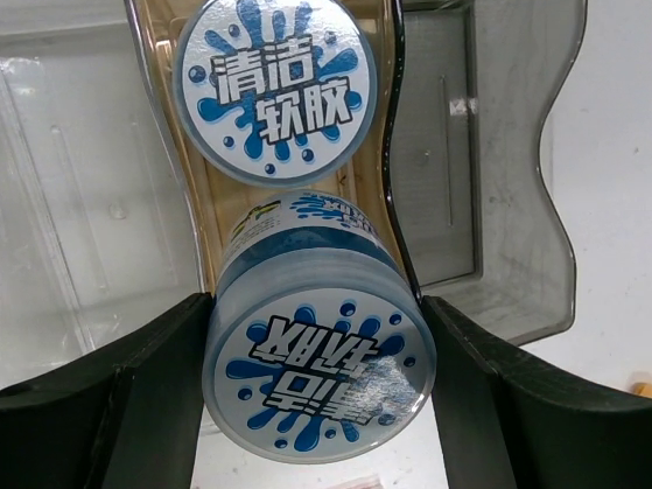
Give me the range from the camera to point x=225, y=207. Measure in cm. I'd say 22.0 cm.
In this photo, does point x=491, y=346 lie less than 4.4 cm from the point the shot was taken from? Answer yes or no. no
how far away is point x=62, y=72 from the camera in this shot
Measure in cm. Maybe 19.2 cm.
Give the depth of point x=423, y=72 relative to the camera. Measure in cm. The depth is 22.3 cm.
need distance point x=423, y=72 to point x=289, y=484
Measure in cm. That's roughly 24.5 cm.
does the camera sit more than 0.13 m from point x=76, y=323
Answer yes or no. yes
